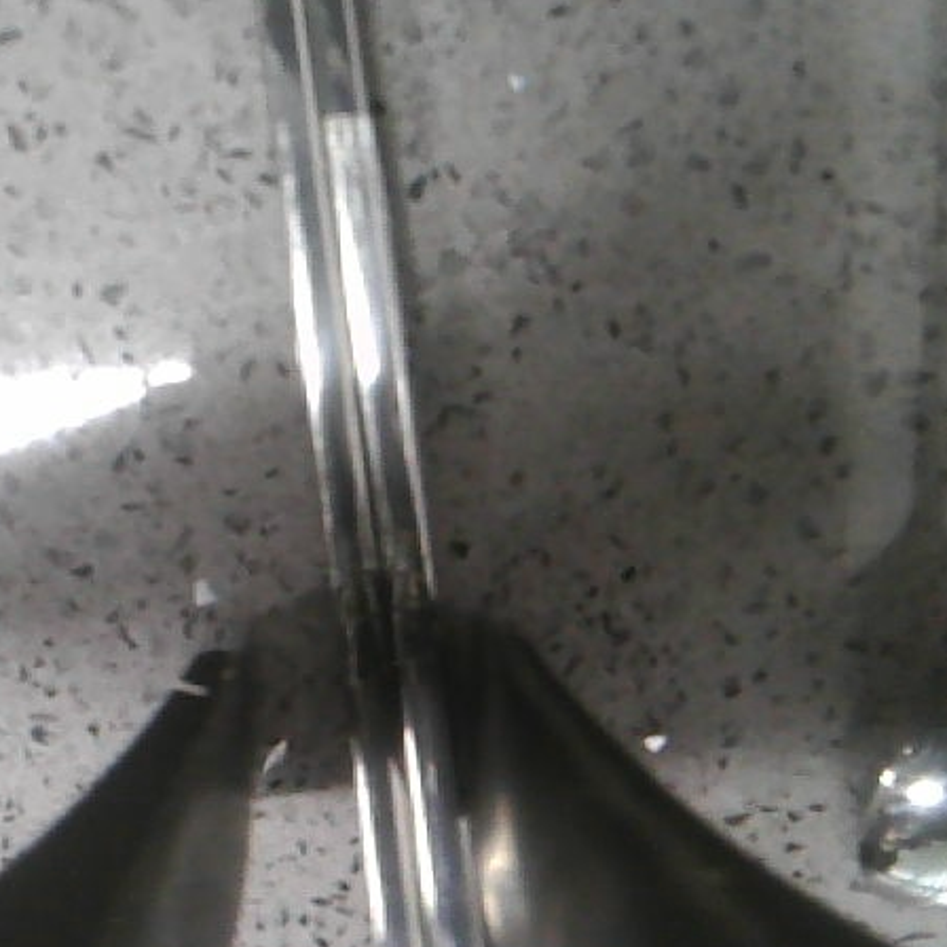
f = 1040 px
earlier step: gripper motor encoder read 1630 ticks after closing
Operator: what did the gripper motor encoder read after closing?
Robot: 1630 ticks
Operator: Measure the gap from the fingertips to the spot at [354, 339].
Robot: Around 4.3 centimeters.
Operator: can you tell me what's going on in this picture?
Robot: a gripper's dark fingers are on either side of a long, shiny silver object above a speckled grey surface, with another shiny thing at the lower right.
Operator: As viewed from the wrist camera, by how much is the spot at [945, 806] above or below the gripper's line?
Robot: Down: 2.0 centimeters.
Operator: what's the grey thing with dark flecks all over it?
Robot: a speckled stone-like surface
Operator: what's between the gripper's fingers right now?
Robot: a long, thin shiny silver thing
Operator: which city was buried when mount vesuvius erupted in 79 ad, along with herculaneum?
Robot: pompeii
Operator: Where does the spot at [945, 806] sit, left or right, with respect to the gripper?
Robot: Right.
